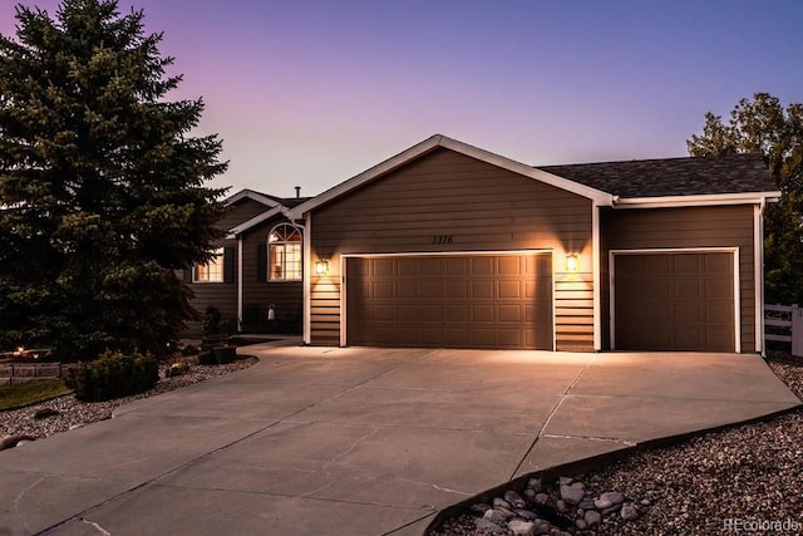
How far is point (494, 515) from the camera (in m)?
3.689
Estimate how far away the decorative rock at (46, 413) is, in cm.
712.1
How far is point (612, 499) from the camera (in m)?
4.000
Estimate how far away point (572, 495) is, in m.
4.113
